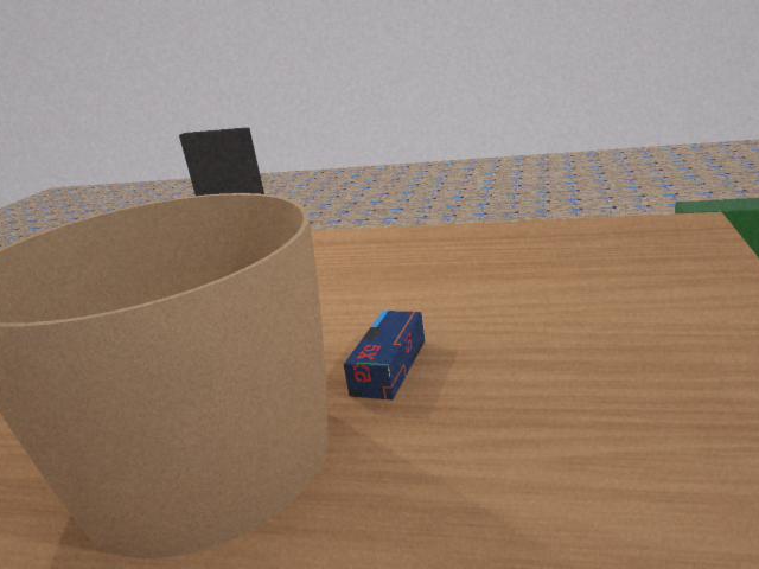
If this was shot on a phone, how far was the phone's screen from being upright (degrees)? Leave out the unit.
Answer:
24
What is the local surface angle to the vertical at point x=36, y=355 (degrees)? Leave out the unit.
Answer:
2
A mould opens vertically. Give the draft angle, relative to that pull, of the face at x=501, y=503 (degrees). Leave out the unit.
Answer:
90
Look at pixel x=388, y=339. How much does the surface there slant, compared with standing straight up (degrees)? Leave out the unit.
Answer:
90
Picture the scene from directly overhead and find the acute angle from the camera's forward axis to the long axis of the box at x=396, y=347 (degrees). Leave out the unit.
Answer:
24
